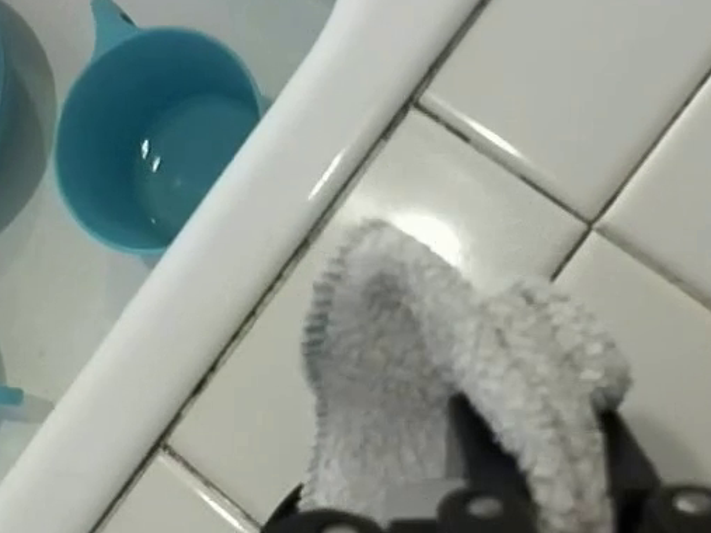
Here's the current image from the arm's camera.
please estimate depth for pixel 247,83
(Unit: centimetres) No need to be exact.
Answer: The z-distance from the camera to pixel 247,83 is 45 cm.
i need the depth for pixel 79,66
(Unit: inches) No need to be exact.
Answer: Pixel 79,66 appears at a camera distance of 20 in.
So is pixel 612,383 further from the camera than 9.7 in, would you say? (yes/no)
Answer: no
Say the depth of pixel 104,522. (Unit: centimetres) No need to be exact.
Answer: Along the camera's viewing axis, pixel 104,522 is 27 cm out.
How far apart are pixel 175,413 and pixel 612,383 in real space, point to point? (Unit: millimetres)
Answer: Straight-line distance, pixel 175,413 to pixel 612,383: 145 mm.
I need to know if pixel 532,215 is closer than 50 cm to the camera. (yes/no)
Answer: yes
